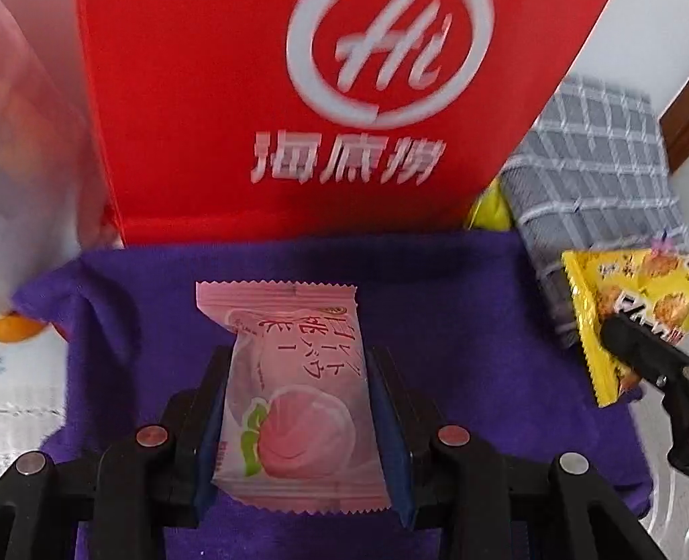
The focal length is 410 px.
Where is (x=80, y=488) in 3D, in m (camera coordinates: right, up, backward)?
(-0.050, -0.042, -0.061)

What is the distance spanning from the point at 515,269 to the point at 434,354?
0.090 m

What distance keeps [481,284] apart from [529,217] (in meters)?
0.057

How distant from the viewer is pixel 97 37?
0.308ft

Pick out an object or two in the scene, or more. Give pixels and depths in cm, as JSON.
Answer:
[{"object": "yellow bag", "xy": [644, 311], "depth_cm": 14.2}, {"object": "red paper bag", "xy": [308, 9], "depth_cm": 11.1}, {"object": "purple cloth", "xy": [147, 324], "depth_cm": 19.6}, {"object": "pink peach-print snack packet", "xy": [292, 391], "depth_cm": 10.0}]

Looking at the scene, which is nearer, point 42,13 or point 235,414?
point 235,414

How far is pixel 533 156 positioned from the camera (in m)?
0.283

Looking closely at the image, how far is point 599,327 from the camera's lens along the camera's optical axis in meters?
0.158

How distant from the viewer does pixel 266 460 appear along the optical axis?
0.089 metres

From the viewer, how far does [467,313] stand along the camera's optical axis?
0.873ft

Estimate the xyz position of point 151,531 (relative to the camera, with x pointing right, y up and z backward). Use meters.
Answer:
(-0.030, -0.042, -0.053)

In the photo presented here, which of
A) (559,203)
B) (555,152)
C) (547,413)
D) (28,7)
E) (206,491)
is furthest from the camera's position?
(555,152)

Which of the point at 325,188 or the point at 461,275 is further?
the point at 461,275

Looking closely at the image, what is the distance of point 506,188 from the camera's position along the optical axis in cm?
27.1

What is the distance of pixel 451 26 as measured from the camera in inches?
5.14

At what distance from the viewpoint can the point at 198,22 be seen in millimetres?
104

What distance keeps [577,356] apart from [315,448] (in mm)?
244

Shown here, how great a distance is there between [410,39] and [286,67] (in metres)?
0.047
